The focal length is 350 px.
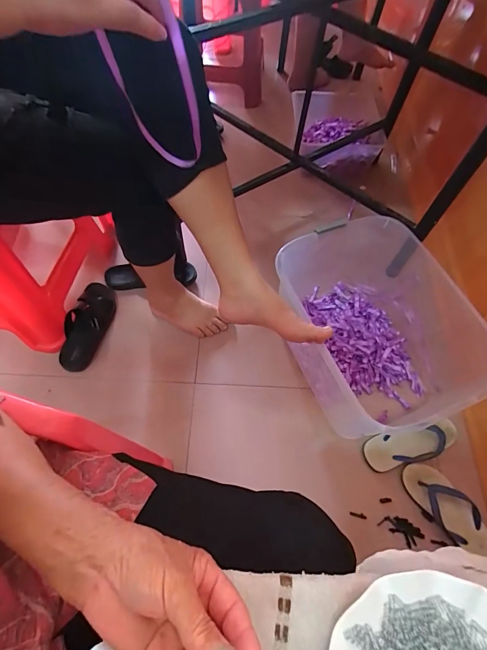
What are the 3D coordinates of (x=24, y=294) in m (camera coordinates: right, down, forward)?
(-0.484, -0.068, 0.771)

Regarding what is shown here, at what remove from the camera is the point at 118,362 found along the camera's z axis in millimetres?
910

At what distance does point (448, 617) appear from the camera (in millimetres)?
287

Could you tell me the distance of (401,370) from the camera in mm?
906

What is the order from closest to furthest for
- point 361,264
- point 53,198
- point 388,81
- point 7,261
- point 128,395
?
point 53,198 → point 7,261 → point 128,395 → point 361,264 → point 388,81

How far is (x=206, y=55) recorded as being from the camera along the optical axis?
1415 mm

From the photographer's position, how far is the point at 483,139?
67.5 centimetres

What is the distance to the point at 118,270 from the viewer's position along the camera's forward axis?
0.992 m

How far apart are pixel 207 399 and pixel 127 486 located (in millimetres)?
512

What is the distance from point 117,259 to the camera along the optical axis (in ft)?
3.402

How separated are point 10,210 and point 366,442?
0.849 meters

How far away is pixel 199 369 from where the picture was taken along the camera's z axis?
3.040 feet

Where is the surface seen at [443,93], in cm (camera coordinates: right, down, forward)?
(56.3, -65.3, 98.5)

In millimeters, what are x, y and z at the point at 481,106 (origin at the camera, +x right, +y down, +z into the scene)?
(657, -603, 963)

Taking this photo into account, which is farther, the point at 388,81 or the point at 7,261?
the point at 388,81

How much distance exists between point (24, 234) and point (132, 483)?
1.032 meters

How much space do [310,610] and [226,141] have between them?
1.387 meters

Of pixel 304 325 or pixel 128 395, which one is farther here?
pixel 128 395

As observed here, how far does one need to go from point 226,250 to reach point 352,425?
1.662ft

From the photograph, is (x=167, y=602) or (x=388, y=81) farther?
(x=388, y=81)

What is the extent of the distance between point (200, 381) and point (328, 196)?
2.523 ft

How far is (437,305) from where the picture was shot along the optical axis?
0.994m

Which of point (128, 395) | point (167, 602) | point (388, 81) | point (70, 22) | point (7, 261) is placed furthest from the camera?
point (388, 81)
